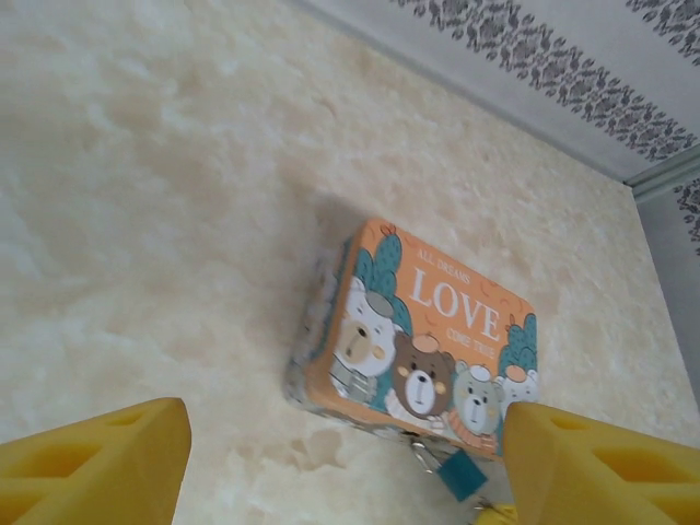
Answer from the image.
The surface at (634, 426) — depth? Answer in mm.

498 mm

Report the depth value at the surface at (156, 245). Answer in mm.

290 mm

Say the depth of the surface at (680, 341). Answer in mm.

678 mm

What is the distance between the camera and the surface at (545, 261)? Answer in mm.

522 mm

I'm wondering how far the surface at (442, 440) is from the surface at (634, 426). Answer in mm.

366 mm

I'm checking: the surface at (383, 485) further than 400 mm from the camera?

no

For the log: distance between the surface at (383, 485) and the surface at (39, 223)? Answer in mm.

288 mm

